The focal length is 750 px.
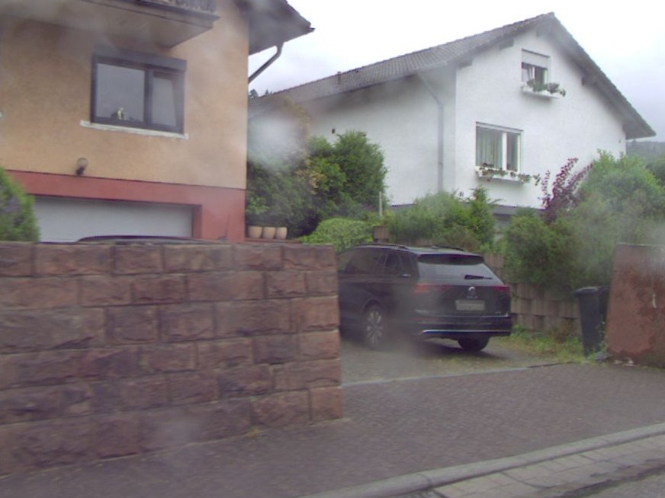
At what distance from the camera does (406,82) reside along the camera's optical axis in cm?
2295

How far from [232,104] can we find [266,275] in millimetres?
9730

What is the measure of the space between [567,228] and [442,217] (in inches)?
171

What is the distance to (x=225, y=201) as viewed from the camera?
15047mm

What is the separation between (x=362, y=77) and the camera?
22.9m

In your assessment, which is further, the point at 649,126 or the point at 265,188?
the point at 649,126

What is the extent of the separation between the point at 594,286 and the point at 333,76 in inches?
660

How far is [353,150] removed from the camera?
17.2 meters

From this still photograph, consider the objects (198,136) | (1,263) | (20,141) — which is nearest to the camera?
(1,263)

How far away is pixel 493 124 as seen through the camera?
2359cm

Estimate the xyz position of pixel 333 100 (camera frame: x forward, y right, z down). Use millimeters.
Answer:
(25388, -41, -4789)

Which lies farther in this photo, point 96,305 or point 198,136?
point 198,136

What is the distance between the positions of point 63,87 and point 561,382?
9.29 metres

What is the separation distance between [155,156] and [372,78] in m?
11.6

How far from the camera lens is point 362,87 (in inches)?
959

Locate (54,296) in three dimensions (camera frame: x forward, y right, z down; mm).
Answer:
(4879, -1883, 315)

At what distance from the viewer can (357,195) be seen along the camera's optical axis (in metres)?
17.1

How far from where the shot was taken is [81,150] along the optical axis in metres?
12.9

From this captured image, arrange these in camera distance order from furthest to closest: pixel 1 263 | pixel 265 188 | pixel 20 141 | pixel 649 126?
pixel 649 126 → pixel 265 188 → pixel 20 141 → pixel 1 263

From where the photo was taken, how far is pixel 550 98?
24786 mm

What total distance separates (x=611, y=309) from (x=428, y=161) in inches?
490

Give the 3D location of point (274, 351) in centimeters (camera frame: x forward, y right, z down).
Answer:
(601, -47, 78)

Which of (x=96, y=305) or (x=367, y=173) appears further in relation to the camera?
(x=367, y=173)
